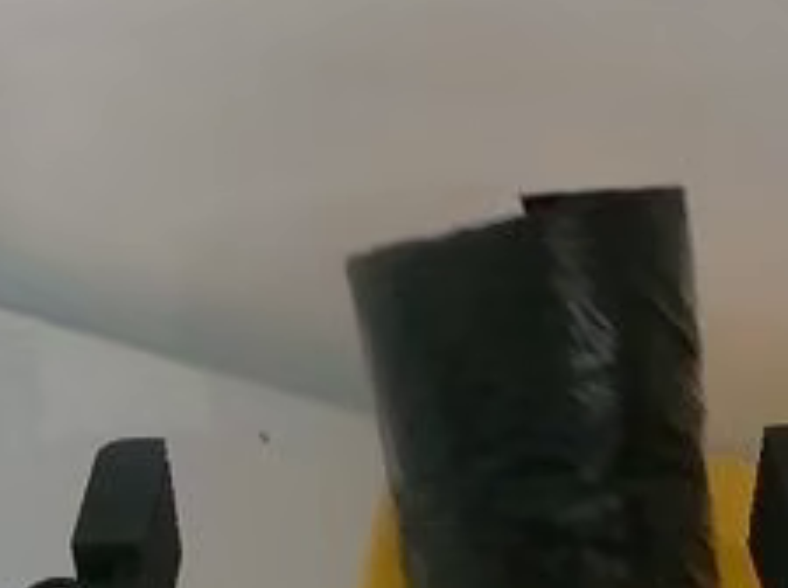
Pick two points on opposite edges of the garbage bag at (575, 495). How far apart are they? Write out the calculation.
True size ≈ 4.2 cm
Endpoints: (397, 511), (704, 484)
Apparent size = √((704 − 397)² + (511 − 484)²) = 308 px
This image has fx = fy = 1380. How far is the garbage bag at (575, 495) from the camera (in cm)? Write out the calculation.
Depth = focal length × true size ÷ apparent size = 1380 × 4.2 ÷ 308 = 18.8 cm
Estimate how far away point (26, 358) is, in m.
0.32
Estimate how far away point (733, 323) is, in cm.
27.5
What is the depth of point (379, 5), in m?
0.23
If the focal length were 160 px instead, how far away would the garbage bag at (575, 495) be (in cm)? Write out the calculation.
Depth = focal length × true size ÷ apparent size = 160 × 4.2 ÷ 308 = 2.2 cm
